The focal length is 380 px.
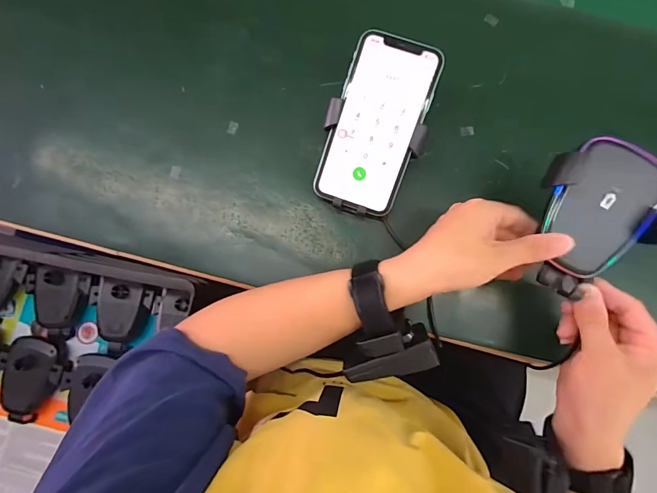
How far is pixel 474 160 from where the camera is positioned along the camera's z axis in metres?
0.370

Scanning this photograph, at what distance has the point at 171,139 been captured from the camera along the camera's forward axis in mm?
370

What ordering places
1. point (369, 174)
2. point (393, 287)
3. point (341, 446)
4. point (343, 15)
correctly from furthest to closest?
1. point (343, 15)
2. point (369, 174)
3. point (393, 287)
4. point (341, 446)

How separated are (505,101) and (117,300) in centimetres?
53.6

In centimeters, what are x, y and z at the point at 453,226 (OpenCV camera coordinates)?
(9.5, -1.5, 28.6)

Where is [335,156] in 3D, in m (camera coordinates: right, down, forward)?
(0.006, -0.082, 0.342)

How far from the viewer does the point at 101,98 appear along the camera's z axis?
360 mm

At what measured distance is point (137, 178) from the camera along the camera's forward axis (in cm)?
36.9

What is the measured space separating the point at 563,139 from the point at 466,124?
90 mm

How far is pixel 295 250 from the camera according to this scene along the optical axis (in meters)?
0.364

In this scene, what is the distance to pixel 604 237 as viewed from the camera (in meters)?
0.280

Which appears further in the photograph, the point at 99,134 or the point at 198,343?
the point at 99,134

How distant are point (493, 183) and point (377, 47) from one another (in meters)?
0.168

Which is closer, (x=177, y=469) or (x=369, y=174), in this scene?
(x=177, y=469)

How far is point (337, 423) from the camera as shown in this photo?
0.246m

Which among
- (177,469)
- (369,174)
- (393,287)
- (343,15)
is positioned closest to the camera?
(177,469)

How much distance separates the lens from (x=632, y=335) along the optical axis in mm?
278

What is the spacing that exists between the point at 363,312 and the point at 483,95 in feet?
0.837

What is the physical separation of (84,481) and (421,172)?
0.336 metres

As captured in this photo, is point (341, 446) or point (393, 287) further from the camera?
point (393, 287)

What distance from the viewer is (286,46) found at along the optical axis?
37.2 cm

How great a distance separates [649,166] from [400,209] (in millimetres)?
188

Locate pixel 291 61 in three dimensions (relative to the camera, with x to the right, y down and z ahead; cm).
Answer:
(-3.7, -18.5, 37.4)
